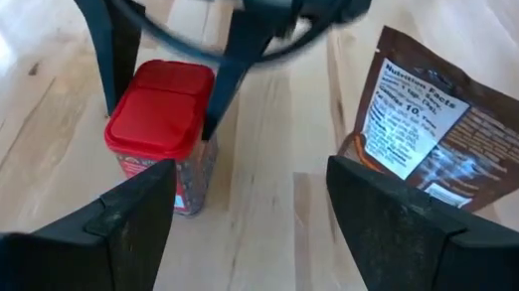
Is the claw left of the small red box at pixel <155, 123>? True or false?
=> false
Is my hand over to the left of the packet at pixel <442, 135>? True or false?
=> true
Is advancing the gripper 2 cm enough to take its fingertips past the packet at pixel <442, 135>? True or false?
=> false
